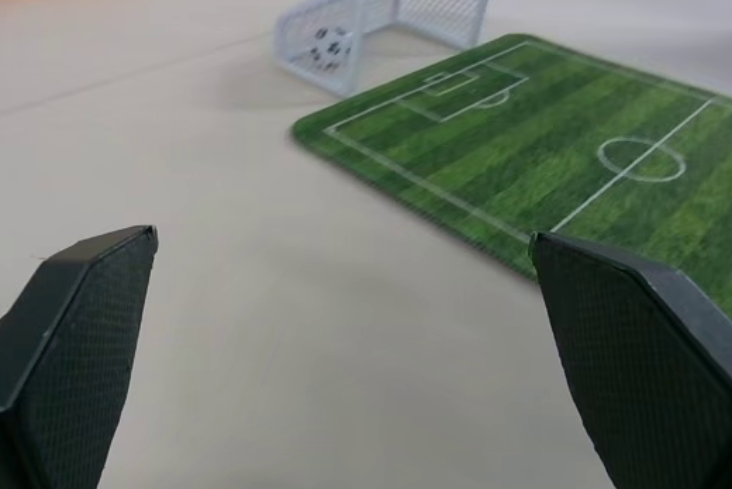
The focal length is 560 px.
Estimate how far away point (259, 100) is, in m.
0.285
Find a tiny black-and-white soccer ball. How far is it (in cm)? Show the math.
Pixel: (331, 47)
Edge pixels: (328, 71), (332, 27)
Apparent size = sqrt((332 - 328)^2 + (71 - 27)^2) = 44 px
Real size ≈ 2.4 cm
Distance from the camera = focal length * real size / apparent size = 560 * 2.4 / 44 = 30.5 cm
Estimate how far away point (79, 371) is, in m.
0.068
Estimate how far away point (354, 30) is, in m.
0.259
